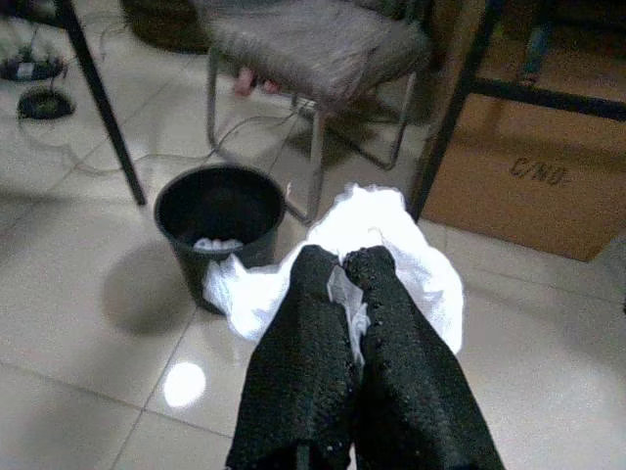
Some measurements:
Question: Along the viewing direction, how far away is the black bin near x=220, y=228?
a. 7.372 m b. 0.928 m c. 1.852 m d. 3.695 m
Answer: b. 0.928 m

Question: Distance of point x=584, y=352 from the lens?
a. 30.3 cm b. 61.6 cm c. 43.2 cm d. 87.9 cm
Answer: d. 87.9 cm

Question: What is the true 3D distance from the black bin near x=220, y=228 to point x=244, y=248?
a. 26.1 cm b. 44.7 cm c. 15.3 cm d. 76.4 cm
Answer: a. 26.1 cm

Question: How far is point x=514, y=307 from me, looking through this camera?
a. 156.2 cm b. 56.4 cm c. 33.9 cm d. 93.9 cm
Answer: d. 93.9 cm

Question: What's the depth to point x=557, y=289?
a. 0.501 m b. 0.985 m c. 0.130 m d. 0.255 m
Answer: b. 0.985 m

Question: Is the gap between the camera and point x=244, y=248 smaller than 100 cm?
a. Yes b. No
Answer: a. Yes

